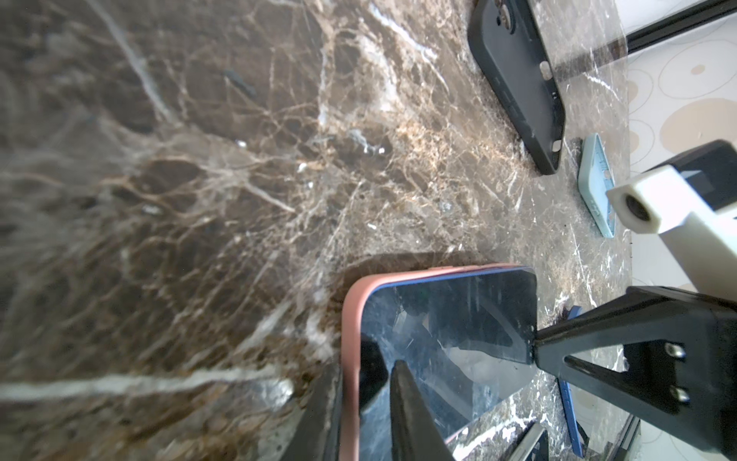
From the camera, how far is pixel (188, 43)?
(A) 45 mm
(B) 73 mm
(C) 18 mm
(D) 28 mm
(B) 73 mm
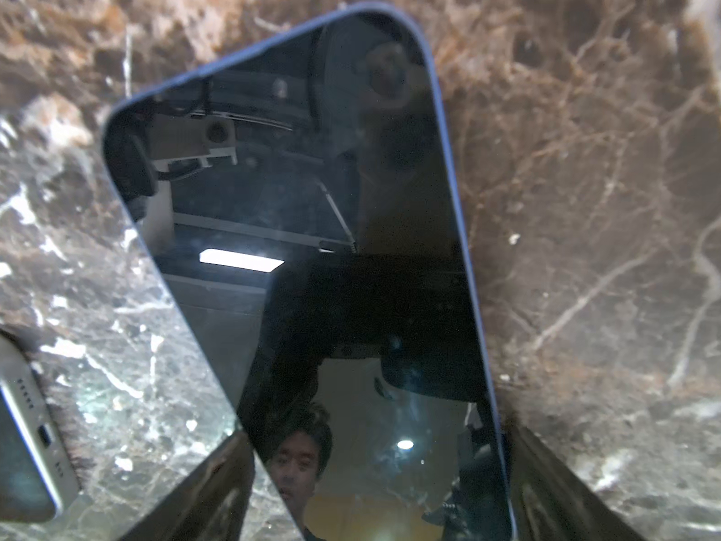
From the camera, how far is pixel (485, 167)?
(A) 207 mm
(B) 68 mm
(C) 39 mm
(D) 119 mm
(B) 68 mm
